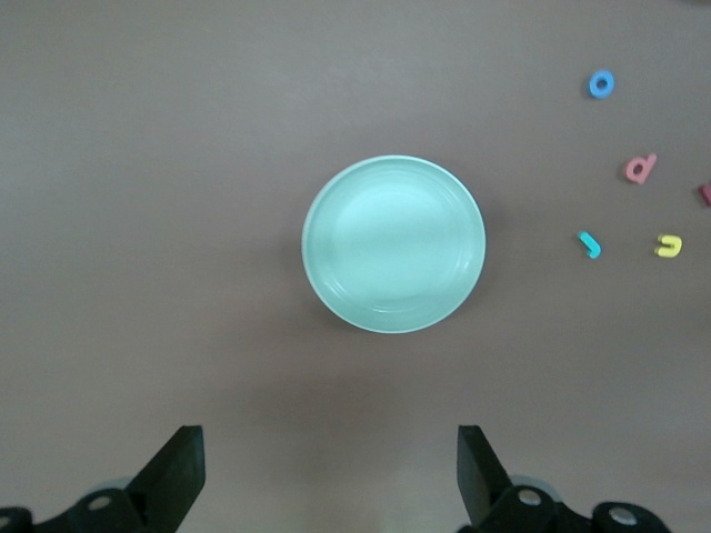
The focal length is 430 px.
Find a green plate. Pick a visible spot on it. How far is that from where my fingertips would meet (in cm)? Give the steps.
Where the fingertips would meet: pixel (331, 434), depth ≈ 16.4 cm
Green plate: pixel (393, 239), depth ≈ 48.6 cm
Forward = object depth − fingertip depth = 48.6 − 16.4 = 32.2 cm
Right of the fingertips ≈ 5.0 cm
Down from the fingertips ≈ -9.8 cm
Total distance = √(forward² + right² + down²) = √(32.2² + 5.0² + (-9.8)²) = 34.0 cm
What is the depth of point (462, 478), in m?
0.141
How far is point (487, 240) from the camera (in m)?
0.490
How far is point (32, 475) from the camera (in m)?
0.578
